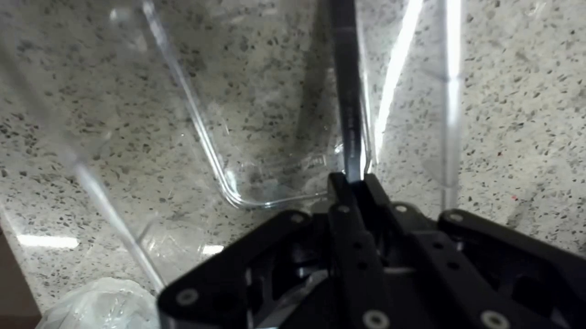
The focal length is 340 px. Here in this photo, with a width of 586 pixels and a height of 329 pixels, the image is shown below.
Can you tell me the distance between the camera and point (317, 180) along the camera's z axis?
0.219m

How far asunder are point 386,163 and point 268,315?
0.136 metres

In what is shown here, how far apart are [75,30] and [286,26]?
103 mm

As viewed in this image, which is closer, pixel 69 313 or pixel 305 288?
pixel 305 288

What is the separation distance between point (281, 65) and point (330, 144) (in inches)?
2.22

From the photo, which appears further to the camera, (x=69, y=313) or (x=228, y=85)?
(x=69, y=313)

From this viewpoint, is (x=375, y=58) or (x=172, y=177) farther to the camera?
(x=172, y=177)

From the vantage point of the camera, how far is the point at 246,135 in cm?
19.9

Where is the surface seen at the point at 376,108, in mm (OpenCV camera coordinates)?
(47, -33, 194)

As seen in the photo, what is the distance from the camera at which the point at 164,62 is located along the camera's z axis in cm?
17.5

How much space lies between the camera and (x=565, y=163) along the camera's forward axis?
0.220 metres

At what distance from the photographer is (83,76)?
176 mm

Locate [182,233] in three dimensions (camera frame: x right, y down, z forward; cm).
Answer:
(-8.0, 4.9, 23.8)

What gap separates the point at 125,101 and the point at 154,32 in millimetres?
43

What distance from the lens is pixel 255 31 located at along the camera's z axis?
168 mm

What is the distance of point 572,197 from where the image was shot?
9.29 inches

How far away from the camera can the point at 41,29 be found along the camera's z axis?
6.42 inches
